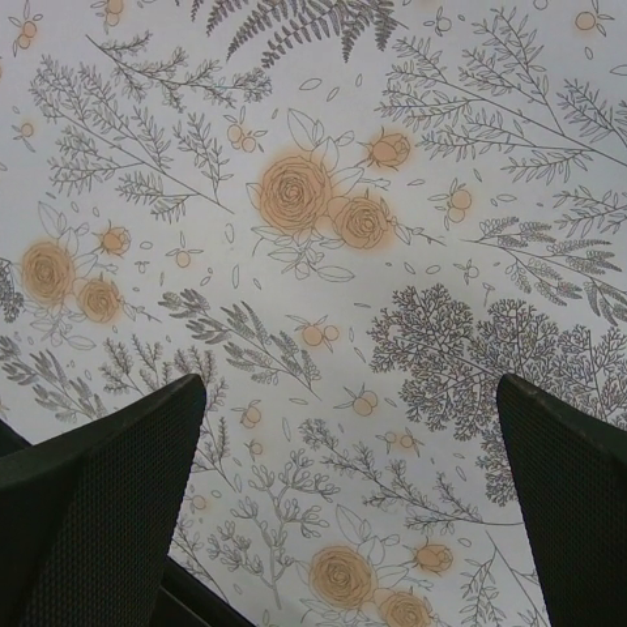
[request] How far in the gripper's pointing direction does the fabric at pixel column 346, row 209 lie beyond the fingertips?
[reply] Roughly 5.4 inches.
